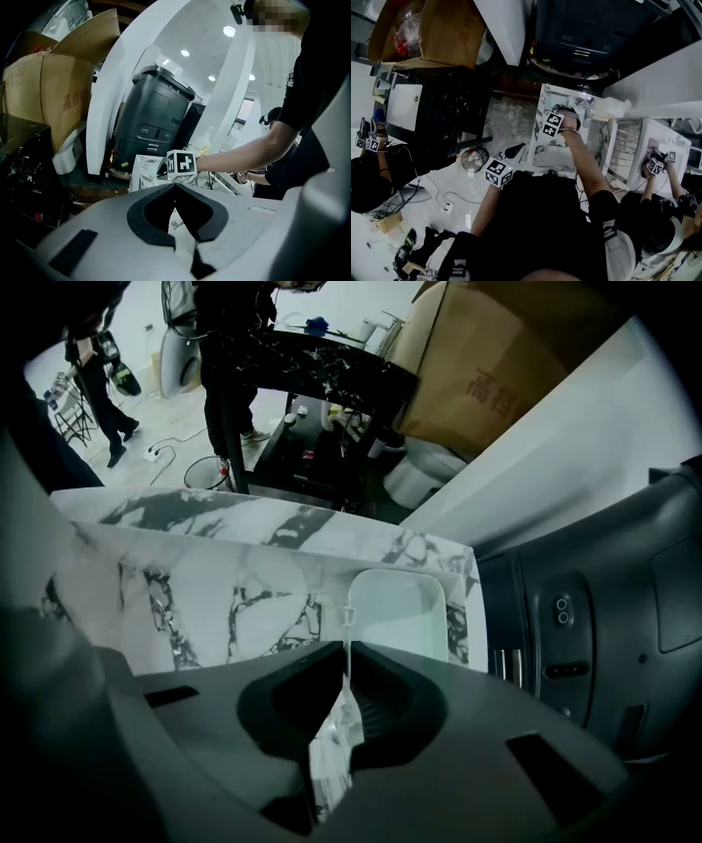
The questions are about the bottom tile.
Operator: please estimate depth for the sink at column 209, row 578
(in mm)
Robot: 191 millimeters
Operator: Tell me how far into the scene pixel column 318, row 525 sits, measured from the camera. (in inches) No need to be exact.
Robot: 3 inches
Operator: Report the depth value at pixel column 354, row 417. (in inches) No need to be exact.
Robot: 30 inches
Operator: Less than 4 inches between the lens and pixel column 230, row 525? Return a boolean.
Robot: True
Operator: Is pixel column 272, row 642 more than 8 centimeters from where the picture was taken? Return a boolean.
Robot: True
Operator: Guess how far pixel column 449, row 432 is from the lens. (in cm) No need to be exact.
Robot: 38 centimeters
